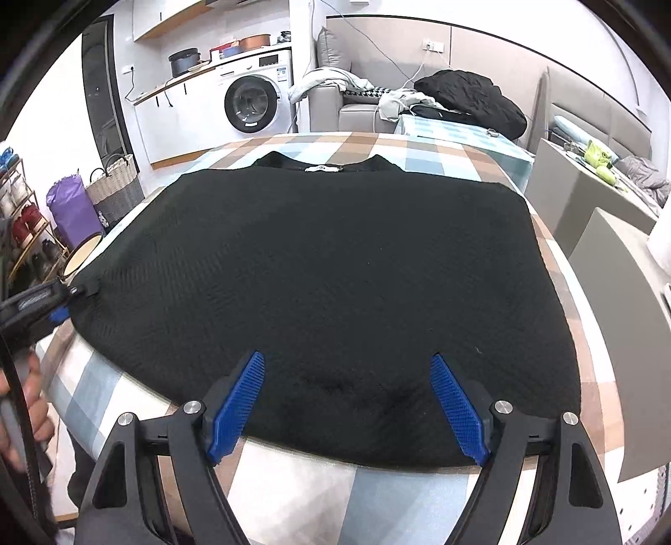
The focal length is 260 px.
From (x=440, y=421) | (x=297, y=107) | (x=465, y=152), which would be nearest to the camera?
(x=440, y=421)

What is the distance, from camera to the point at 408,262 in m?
0.193

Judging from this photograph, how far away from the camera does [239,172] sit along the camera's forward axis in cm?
31.7

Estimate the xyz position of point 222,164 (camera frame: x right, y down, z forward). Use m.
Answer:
(-0.252, -0.255, 0.437)

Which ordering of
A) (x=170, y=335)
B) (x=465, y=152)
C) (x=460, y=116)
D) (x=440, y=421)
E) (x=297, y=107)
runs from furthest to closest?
(x=297, y=107)
(x=460, y=116)
(x=465, y=152)
(x=170, y=335)
(x=440, y=421)

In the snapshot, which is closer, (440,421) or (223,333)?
(440,421)

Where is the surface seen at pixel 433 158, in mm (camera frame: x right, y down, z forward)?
(166, -248, 422)

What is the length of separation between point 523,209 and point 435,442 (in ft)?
0.882

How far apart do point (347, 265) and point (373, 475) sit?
5.66 inches

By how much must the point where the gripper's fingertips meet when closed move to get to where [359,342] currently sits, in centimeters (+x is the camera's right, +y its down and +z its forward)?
(0.7, -0.5, 2.0)

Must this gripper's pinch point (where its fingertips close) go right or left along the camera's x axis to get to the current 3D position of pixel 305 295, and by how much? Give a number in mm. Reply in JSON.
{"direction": "left", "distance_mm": 28}

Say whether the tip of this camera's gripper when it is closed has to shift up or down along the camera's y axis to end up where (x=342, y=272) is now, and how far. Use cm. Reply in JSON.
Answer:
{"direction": "up", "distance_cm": 4.9}

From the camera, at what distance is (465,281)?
177 mm

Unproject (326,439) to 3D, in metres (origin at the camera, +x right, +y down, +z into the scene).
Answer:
(-0.010, 0.076, 0.115)

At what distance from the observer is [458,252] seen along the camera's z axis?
0.650ft

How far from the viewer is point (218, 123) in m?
1.676

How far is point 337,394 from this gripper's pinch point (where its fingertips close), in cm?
2.0

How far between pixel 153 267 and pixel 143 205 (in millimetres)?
226

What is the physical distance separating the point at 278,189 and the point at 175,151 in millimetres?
2673

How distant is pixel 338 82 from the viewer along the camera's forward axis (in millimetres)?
1248

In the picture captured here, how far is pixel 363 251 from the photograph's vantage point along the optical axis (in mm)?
203

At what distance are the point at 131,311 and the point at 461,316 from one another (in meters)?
0.256

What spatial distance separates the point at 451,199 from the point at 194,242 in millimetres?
273

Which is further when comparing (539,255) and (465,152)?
(465,152)

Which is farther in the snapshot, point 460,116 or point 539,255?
point 460,116

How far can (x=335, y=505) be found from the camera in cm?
9.8

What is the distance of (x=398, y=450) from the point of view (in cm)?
11.0
